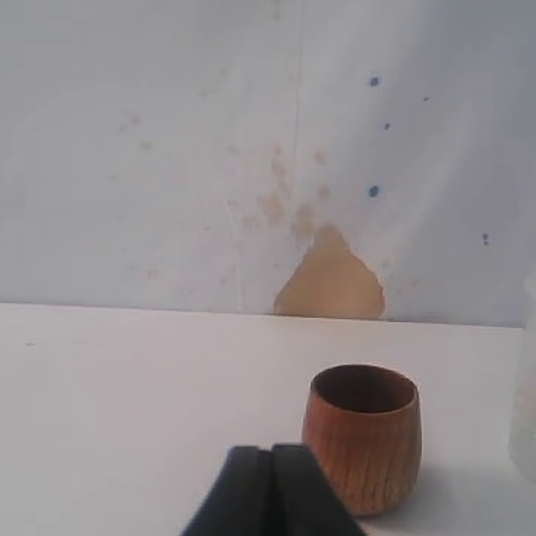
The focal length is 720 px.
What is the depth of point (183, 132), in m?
0.692
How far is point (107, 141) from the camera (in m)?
0.700
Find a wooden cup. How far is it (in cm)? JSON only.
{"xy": [362, 428], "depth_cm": 42.3}
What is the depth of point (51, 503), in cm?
46.1
